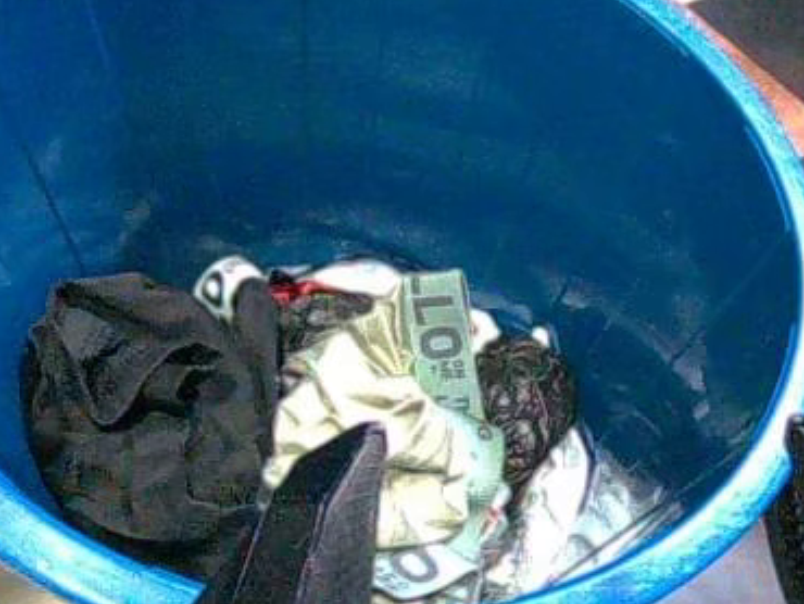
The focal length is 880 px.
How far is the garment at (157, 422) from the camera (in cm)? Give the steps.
Real size ≈ 9.7 cm
Edges: (25, 404), (270, 439)
Size in the image = √((270 − 25)² + (439 − 404)²) = 247 px
Distance from the camera = focal length × real size ÷ size in the image = 880 × 9.7 ÷ 247 = 34.6 cm
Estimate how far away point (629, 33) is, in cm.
35.5
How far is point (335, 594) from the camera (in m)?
0.088
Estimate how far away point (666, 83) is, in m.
0.354
